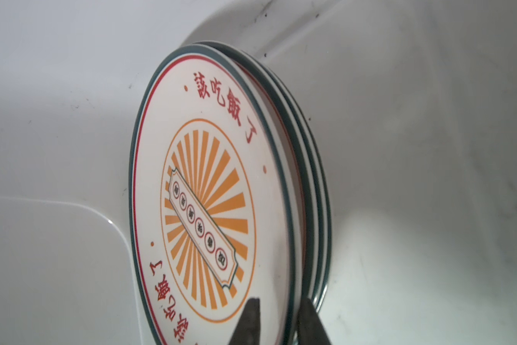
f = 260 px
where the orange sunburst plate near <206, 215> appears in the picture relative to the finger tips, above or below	above
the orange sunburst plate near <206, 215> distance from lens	6 inches
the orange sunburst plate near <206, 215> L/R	left
